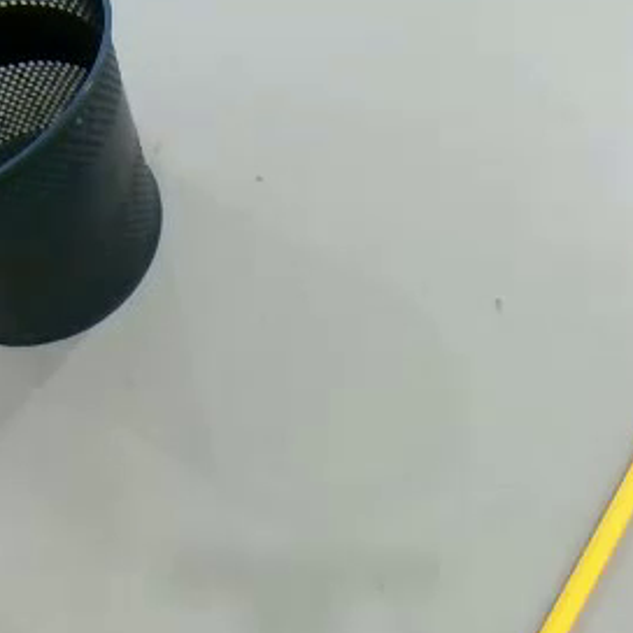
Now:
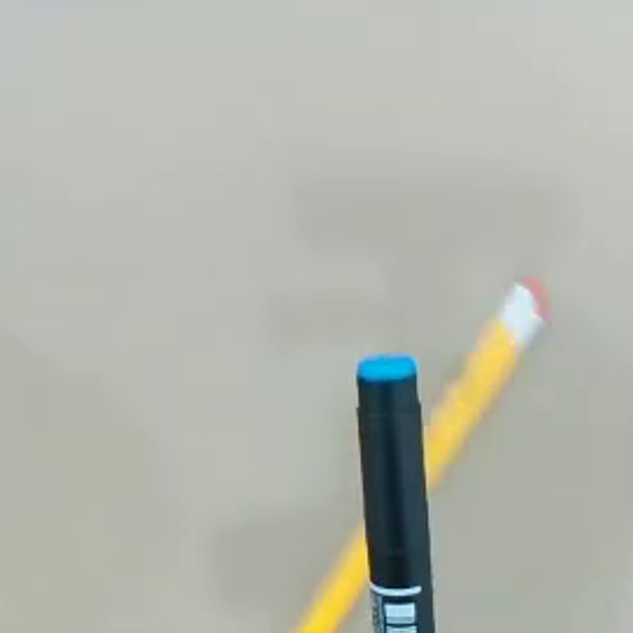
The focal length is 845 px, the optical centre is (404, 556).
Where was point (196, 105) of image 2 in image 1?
[462, 55]
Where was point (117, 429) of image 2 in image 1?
[401, 320]
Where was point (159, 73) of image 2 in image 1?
[426, 28]
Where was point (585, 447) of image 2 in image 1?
out of view
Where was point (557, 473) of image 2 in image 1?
out of view
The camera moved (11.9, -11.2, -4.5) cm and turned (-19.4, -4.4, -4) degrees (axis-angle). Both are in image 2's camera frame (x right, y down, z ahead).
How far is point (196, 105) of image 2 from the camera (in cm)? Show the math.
In image 1: (462, 55)
Lens distortion: too large to triangulate
Estimated depth ~ 23.3 cm
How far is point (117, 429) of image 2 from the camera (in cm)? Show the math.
In image 1: (401, 320)
Lens distortion: too large to triangulate
Estimated depth ~ 26.2 cm
